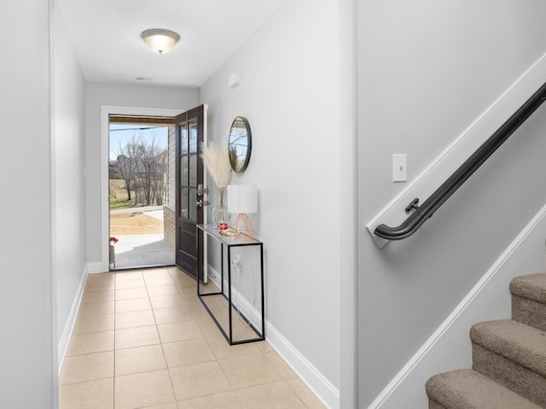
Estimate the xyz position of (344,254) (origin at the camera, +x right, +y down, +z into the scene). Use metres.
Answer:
(0.29, 0.21, 1.71)

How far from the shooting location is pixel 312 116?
2393 millimetres

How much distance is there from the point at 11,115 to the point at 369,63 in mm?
1311

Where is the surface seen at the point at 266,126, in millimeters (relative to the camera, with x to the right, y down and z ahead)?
(-53, -596, 3137)

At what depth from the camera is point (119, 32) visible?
11.1 feet

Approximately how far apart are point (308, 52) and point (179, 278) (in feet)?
11.0

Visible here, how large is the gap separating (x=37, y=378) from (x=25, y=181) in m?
0.75

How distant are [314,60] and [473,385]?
5.91 feet

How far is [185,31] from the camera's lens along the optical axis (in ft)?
11.1

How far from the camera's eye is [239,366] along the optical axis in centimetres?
264

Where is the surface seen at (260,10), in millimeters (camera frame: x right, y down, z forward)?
(-92, -1417, 2973)

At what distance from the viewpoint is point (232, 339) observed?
3057mm

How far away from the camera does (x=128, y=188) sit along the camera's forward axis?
8182 mm

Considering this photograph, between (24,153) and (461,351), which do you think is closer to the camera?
(24,153)

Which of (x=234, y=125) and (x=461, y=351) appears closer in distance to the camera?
(x=461, y=351)

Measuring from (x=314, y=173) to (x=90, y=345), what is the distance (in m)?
2.07

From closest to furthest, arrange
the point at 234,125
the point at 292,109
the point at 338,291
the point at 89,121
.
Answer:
1. the point at 338,291
2. the point at 292,109
3. the point at 234,125
4. the point at 89,121

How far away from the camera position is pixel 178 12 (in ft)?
9.92

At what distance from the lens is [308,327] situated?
2.47 m

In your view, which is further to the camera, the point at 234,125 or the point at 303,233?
the point at 234,125

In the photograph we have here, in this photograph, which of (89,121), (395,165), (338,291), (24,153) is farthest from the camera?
(89,121)

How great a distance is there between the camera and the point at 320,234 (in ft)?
7.64

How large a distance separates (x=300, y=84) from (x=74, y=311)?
2712 mm
